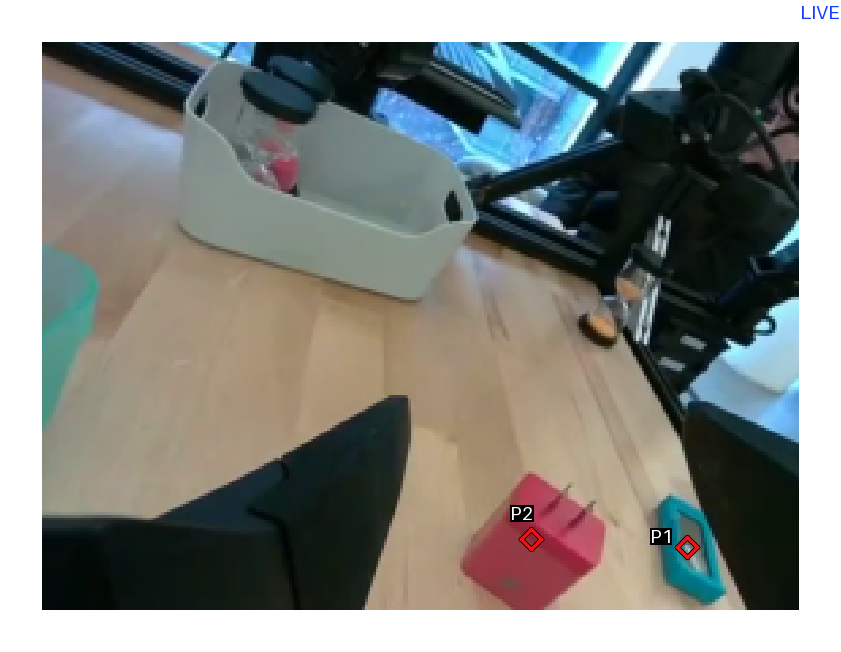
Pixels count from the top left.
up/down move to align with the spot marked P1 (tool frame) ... 0.190 metres down
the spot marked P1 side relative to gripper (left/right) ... Right
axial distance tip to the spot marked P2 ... 0.085 metres
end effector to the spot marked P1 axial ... 0.166 metres
